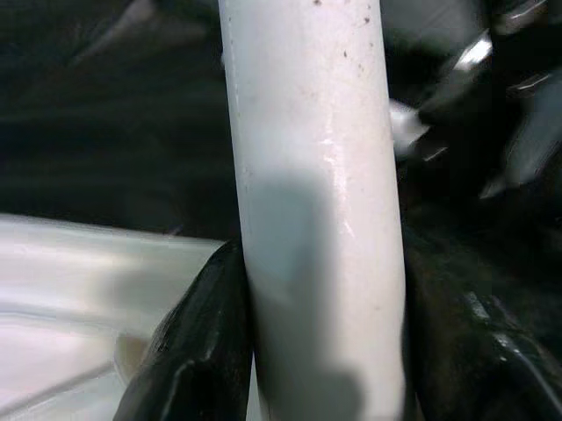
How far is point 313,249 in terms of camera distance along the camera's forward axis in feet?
0.221

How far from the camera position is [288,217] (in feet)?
0.226

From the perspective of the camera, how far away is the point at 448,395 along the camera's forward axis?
0.061 m

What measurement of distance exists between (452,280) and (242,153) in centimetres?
4.7

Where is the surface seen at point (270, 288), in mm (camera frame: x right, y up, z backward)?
(-3, -16, -71)

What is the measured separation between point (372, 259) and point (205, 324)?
0.033 m

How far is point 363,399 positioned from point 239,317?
0.092ft

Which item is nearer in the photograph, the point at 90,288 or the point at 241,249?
the point at 241,249

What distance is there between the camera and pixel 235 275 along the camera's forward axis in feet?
0.234

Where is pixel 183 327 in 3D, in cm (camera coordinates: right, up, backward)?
(-1.8, -2.1, -6.3)

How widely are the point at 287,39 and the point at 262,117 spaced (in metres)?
0.015

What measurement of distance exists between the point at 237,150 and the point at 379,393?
0.056m

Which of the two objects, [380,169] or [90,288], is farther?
[90,288]

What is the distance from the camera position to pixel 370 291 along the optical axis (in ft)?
0.222

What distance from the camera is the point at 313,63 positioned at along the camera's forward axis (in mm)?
66

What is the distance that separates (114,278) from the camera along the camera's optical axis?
0.204 m

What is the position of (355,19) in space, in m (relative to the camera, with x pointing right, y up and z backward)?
(0.013, 0.036, -0.067)

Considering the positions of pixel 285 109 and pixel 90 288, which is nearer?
pixel 285 109

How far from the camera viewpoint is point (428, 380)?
6.6cm

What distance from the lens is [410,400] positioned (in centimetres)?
7.1

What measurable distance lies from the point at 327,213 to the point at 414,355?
34 mm
